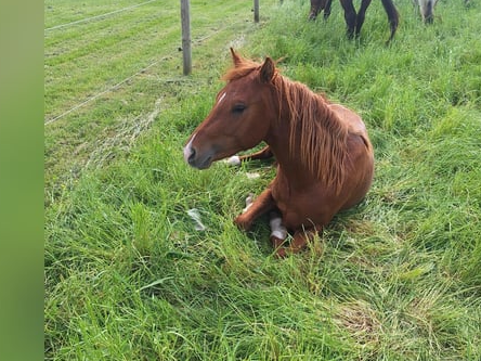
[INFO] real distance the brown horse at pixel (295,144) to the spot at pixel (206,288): 0.8 m.
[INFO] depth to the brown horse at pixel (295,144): 2.5 m.
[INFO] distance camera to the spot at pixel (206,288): 2.3 m.
